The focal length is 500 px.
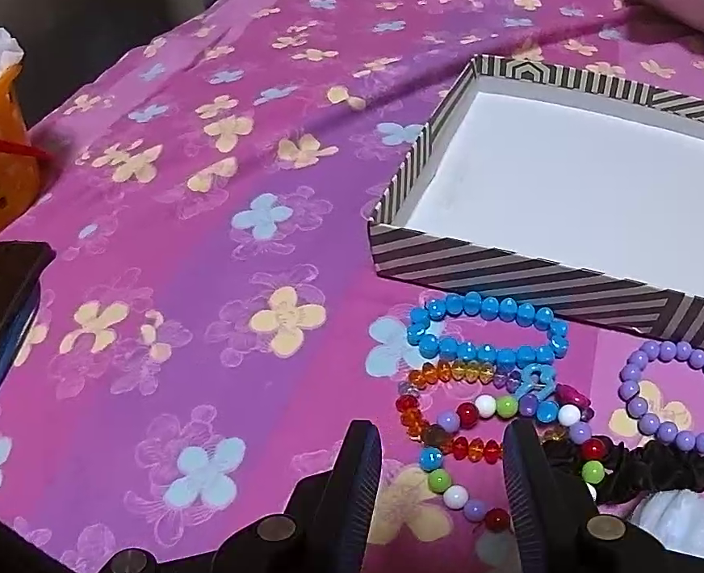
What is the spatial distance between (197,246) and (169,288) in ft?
0.113

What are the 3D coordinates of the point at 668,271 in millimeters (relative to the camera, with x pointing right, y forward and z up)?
(178, 240, 10)

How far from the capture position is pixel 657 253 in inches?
9.86

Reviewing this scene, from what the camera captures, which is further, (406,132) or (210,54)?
(210,54)

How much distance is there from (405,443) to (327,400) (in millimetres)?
42

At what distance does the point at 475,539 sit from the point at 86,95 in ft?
2.100

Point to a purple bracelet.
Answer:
(685, 404)

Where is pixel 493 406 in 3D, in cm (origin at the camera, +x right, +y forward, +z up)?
(5.8, 19.7, -5.0)

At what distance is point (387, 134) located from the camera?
365 millimetres

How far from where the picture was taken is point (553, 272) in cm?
21.0

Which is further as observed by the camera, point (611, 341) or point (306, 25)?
point (306, 25)

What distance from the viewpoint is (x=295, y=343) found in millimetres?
246

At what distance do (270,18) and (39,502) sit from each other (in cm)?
59.8

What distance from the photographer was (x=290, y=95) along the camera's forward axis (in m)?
0.400

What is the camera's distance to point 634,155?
1.029 ft

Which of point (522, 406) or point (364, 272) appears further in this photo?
point (364, 272)

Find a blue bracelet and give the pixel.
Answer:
[484, 326]

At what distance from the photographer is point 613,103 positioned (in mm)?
341

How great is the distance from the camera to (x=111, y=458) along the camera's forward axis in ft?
0.705
